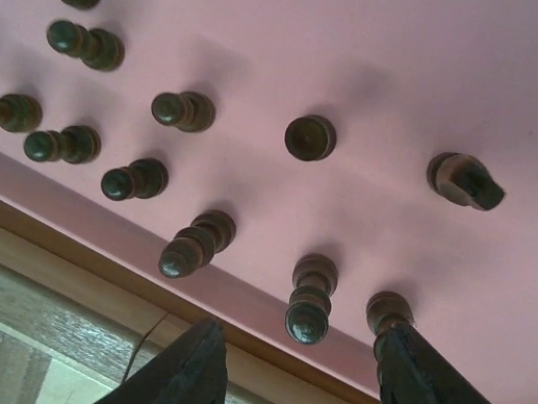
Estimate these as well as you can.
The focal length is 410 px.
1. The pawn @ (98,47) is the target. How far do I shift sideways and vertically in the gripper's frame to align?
left by 7.6 cm, up by 5.8 cm
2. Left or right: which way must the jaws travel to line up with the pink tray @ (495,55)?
right
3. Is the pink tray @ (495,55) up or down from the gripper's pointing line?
up
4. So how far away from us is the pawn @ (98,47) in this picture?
~14.5 cm
